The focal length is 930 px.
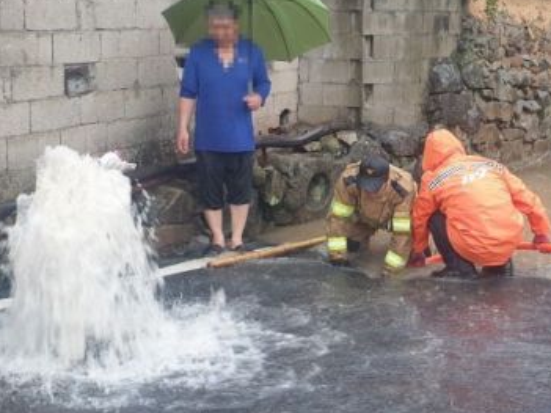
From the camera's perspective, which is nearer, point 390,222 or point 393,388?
point 393,388

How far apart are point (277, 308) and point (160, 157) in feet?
8.37

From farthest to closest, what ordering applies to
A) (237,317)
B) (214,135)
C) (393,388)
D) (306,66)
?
(306,66) > (214,135) > (237,317) > (393,388)

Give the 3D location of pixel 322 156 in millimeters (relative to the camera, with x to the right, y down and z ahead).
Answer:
(445, -473, 8785)

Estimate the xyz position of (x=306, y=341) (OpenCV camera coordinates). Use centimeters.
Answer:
(18, 77, 536)

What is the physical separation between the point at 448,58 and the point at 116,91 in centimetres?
437

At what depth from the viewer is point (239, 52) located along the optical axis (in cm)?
721

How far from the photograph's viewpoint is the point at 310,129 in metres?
9.06

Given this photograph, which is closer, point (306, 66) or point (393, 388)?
point (393, 388)

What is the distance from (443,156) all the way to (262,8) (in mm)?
2046

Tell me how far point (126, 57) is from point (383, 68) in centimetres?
286

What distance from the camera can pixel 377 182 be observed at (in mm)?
6500

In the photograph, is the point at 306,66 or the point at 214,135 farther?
the point at 306,66

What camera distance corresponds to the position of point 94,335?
532 centimetres

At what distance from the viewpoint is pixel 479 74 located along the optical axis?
10.9 m

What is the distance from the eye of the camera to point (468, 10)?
35.2ft

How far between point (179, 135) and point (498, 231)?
2.51m

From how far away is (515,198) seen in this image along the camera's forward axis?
636 cm

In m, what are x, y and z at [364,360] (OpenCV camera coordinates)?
(0.49, 0.84, 5.06)

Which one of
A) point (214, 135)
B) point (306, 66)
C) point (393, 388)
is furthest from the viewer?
point (306, 66)

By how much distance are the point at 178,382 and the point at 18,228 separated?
1.55 meters

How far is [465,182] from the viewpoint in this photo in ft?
20.5

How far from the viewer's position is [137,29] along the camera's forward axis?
7.68m
